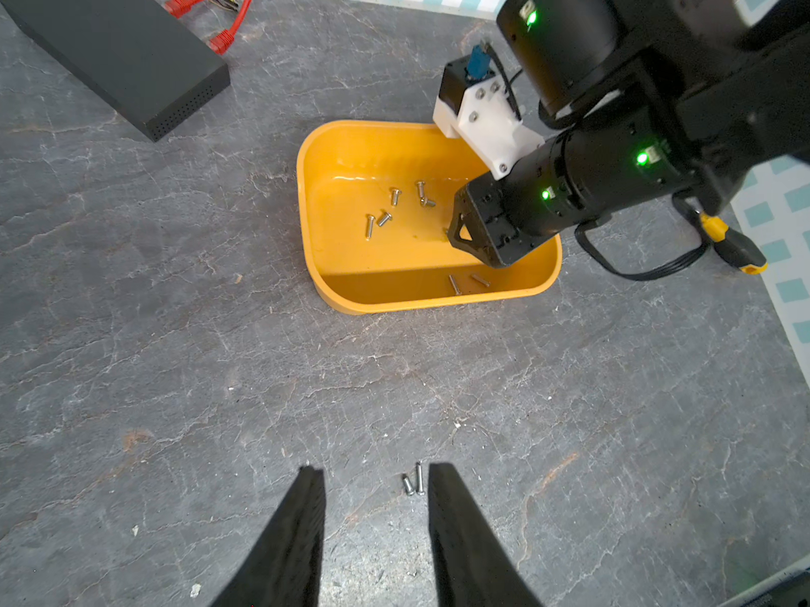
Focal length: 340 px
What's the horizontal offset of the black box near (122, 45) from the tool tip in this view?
I'd say 22.5 cm to the left.
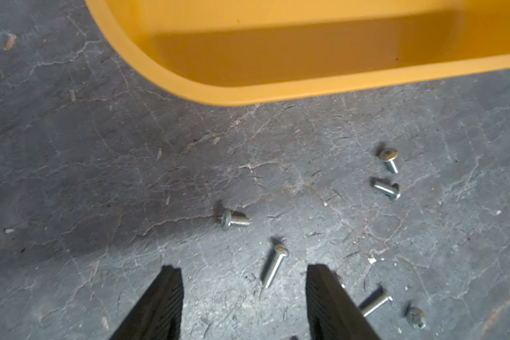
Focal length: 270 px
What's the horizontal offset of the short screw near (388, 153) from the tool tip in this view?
I'd say 9.6 cm to the right.
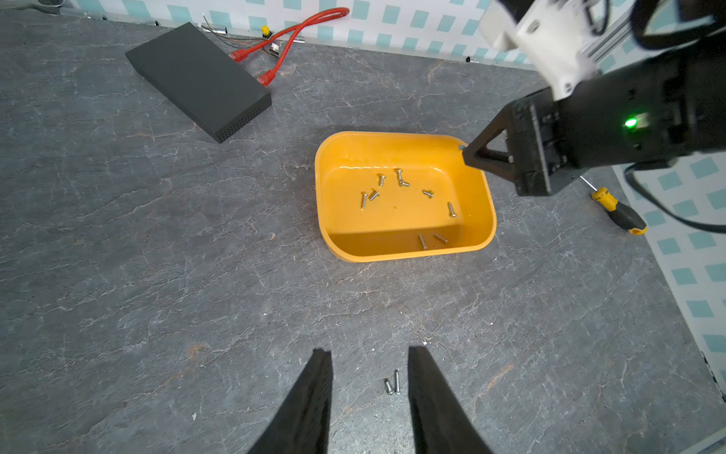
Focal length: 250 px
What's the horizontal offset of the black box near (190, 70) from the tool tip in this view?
I'd say 24.2 cm to the left.
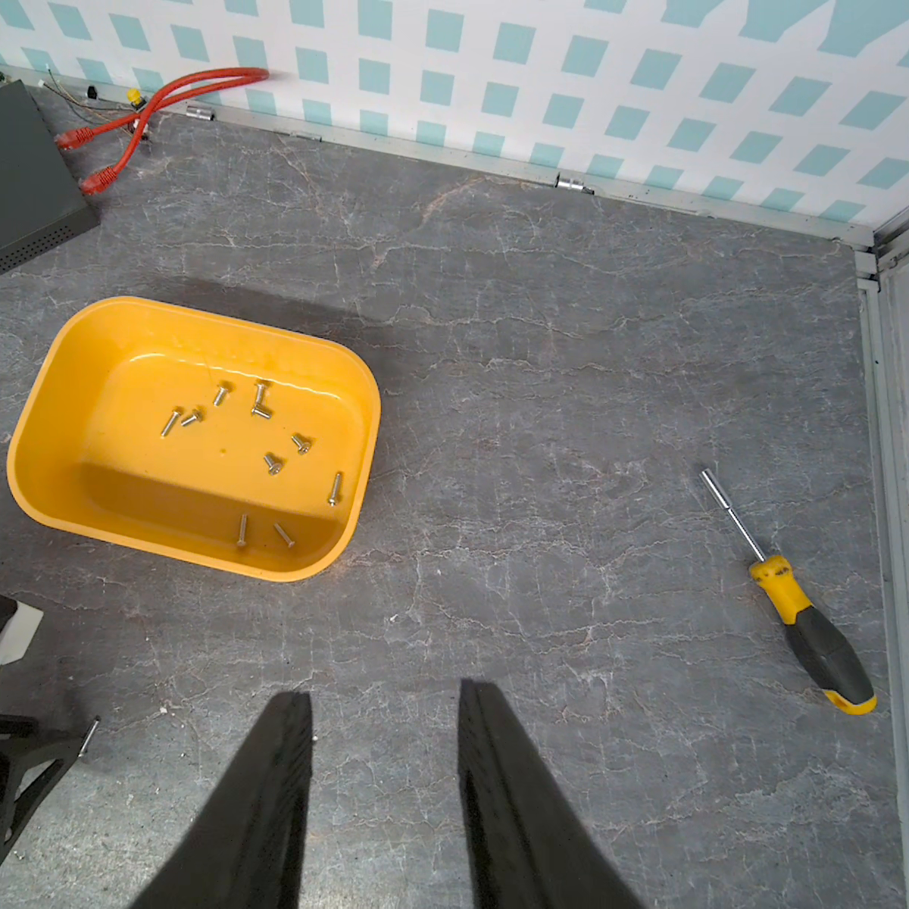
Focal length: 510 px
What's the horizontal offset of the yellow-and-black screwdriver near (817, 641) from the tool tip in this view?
I'd say 31.0 cm to the right.
